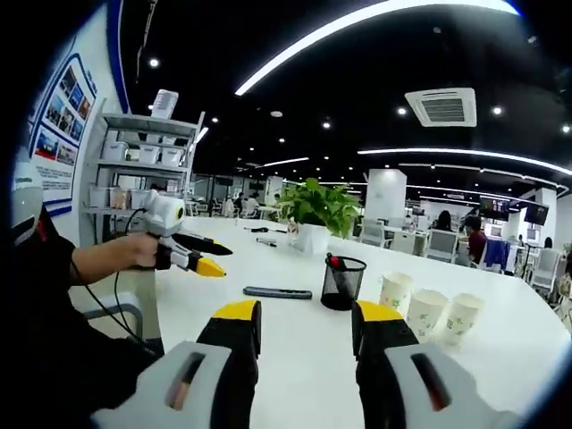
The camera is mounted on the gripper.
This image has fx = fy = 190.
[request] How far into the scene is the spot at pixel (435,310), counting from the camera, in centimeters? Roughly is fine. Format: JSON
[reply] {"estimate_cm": 16}
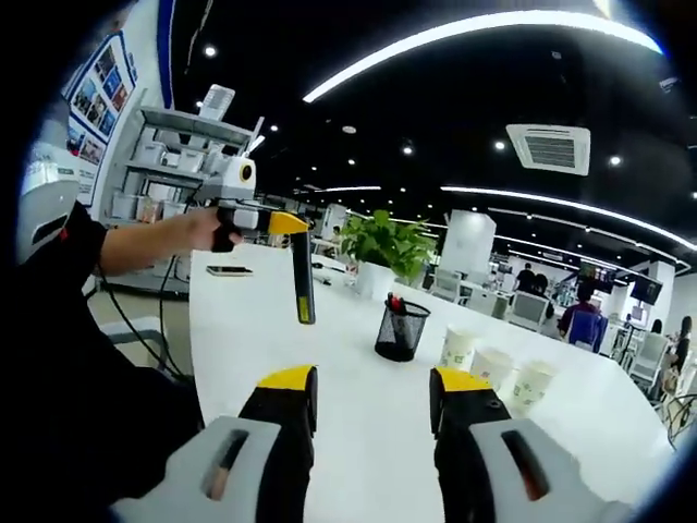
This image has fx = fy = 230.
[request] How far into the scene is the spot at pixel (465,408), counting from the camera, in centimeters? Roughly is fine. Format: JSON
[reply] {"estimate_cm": 6}
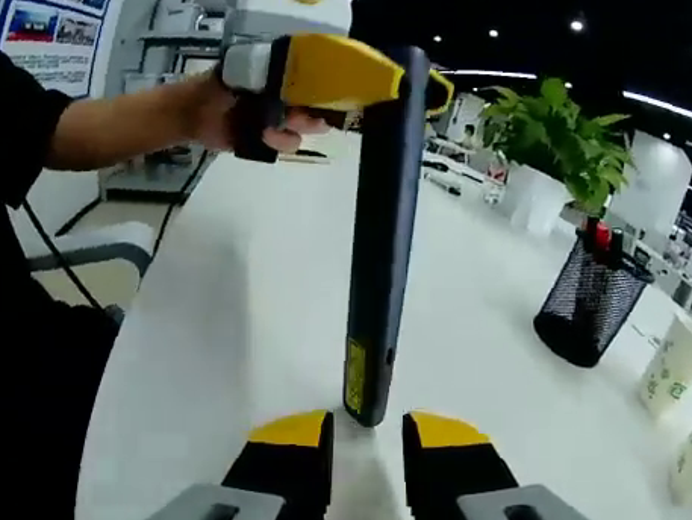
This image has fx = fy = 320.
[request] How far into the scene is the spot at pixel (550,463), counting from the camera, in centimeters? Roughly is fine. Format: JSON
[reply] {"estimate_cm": 12}
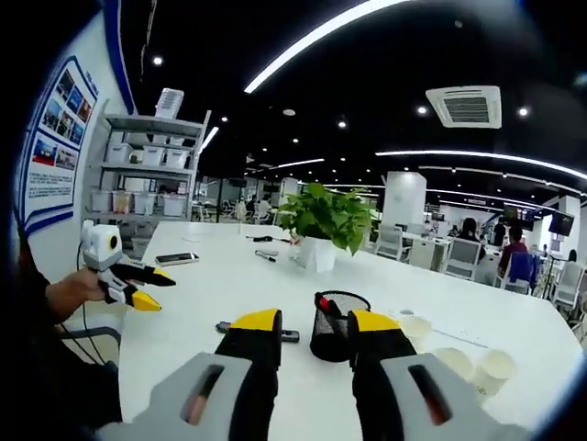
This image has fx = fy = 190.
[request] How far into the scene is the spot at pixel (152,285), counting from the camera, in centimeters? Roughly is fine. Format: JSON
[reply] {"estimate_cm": 22}
